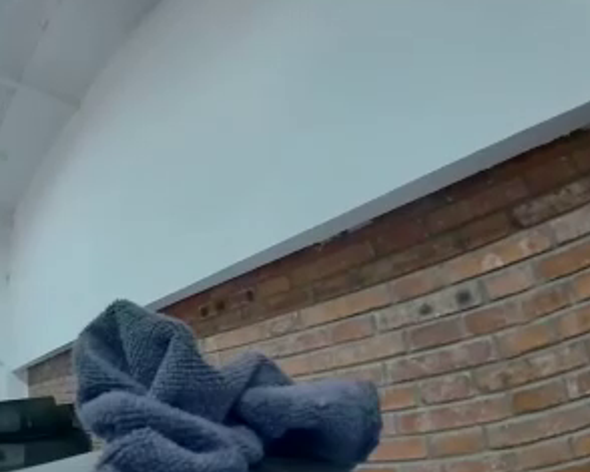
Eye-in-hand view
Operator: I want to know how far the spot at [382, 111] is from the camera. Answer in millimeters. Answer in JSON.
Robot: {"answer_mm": 701}
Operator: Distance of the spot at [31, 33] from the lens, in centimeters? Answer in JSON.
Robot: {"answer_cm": 131.9}
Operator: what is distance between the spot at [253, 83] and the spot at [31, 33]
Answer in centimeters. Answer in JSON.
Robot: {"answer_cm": 172.8}
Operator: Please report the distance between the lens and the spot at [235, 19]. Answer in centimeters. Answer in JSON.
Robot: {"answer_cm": 105.5}
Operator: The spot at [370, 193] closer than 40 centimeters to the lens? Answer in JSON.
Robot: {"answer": false}
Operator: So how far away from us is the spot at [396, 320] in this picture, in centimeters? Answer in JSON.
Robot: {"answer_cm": 71.3}
